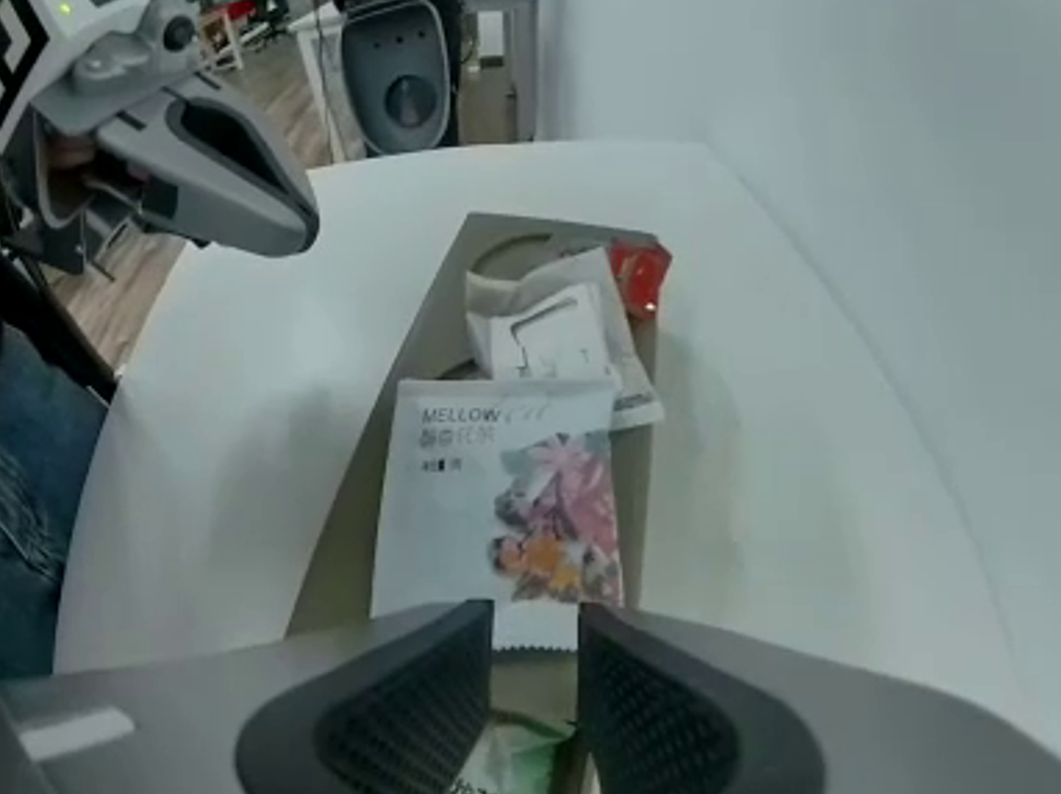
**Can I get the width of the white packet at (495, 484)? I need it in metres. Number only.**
0.084

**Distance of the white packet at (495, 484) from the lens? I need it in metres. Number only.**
0.142

